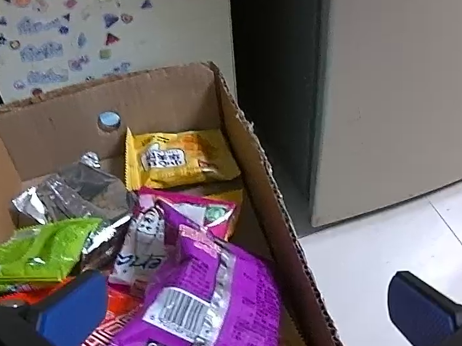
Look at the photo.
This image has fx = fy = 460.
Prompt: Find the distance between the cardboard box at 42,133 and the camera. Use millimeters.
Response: ~348 mm

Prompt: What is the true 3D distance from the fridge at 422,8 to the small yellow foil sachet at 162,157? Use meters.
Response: ~0.300 m

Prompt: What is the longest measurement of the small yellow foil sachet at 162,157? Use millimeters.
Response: ~86 mm

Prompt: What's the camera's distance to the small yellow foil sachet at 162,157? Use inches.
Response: ~13.6 in

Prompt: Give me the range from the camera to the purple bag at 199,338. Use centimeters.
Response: ~20.2 cm

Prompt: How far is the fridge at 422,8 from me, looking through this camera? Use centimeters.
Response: ~42.5 cm

